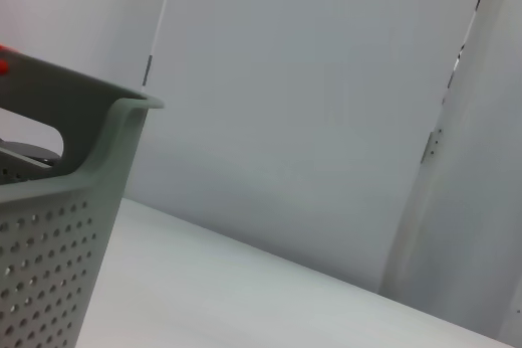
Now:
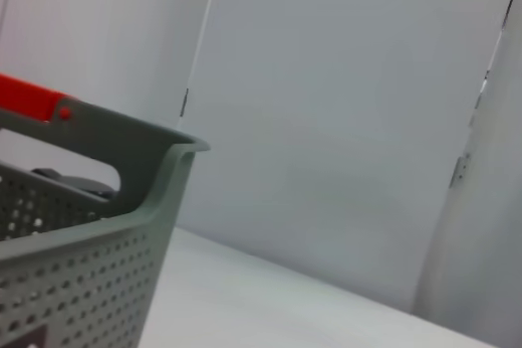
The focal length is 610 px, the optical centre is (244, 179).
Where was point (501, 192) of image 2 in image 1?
[473, 170]
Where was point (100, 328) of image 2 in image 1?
[29, 309]
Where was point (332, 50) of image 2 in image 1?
[304, 18]
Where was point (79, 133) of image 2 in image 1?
[18, 89]
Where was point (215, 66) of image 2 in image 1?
[180, 33]
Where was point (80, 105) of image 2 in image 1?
[19, 57]
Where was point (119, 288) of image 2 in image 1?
[54, 262]
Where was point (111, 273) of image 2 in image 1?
[43, 244]
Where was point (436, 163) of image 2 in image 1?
[408, 139]
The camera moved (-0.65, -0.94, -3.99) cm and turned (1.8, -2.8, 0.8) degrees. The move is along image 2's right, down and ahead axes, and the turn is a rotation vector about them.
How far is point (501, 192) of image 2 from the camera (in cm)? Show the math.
Same point in image 1: (473, 170)
Lens distortion: small
Corrected for the turn = (473, 170) rotated by (-1.8, 2.8, -0.8) degrees = (508, 186)
Shift in x = 508 - 501 = 7 px, too small to triangulate
Depth by eye ≈ 80.4 cm
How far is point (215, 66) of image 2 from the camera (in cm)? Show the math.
Same point in image 1: (180, 33)
Lens distortion: small
Corrected for the turn = (180, 33) rotated by (-1.8, 2.8, -0.8) degrees = (208, 54)
Shift in y = 54 - 66 = -12 px
Pixels from centre = 54 - 179 = -125 px
Depth = (focal length × move down - pixels from centre × move ahead) / shift = (610 × (-0.94) - (-125) × (-3.99)) / (-12) = (-573.4 - 498.75) / (-12) = -1072.15 / (-12) = 89.3 cm
